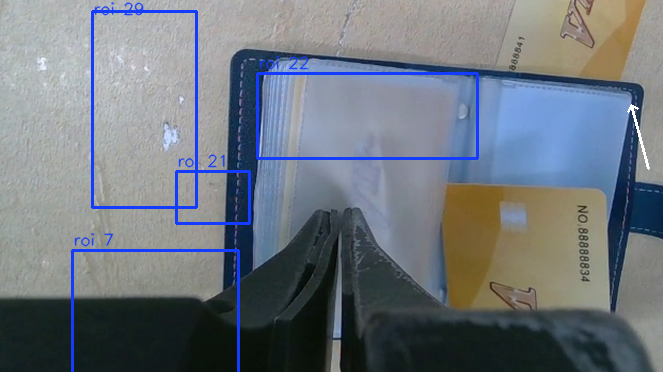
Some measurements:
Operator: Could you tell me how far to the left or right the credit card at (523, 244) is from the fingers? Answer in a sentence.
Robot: Relative to the jaws, the side-to-side position of the credit card at (523, 244) is 6.3cm right.
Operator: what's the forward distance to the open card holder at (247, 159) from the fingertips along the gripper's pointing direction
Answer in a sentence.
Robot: To be level with the open card holder at (247, 159), the gripper must still advance 1.9cm.
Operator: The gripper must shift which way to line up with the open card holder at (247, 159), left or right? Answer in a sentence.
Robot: In the photo, the open card holder at (247, 159) is found to the left of the gripper.
